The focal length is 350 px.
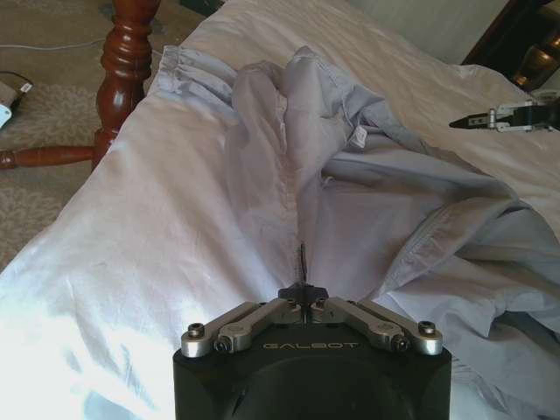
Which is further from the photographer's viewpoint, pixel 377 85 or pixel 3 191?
pixel 3 191

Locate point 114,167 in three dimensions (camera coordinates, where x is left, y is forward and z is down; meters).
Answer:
(0.135, 0.278, -0.038)

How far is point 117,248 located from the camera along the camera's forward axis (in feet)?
0.73

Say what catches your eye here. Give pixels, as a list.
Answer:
- clothes (395, 202)

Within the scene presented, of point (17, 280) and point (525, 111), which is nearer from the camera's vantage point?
point (17, 280)

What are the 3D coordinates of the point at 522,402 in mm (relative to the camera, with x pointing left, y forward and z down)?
(-182, 258, 142)

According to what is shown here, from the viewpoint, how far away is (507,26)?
3257 millimetres

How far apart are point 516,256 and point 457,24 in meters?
3.92

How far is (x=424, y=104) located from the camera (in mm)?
876

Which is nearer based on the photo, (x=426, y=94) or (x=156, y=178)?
(x=156, y=178)

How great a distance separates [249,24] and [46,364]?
71.8cm

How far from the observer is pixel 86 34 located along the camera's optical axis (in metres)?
1.70

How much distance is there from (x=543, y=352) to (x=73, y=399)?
12.65 inches

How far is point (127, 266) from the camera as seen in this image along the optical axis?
21.9 centimetres

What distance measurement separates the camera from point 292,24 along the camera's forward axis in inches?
33.04

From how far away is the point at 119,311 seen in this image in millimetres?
204

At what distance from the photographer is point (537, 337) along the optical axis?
280mm

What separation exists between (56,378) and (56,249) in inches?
3.02
